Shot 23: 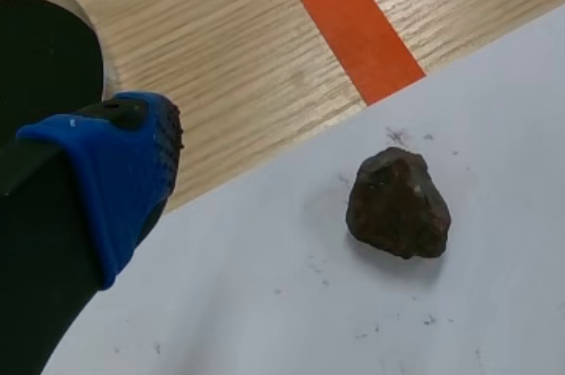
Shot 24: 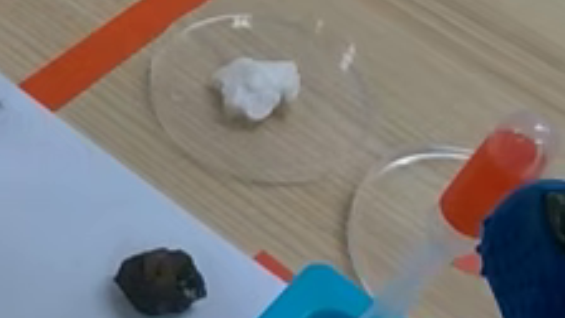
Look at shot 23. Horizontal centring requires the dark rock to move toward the left.
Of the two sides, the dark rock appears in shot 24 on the left.
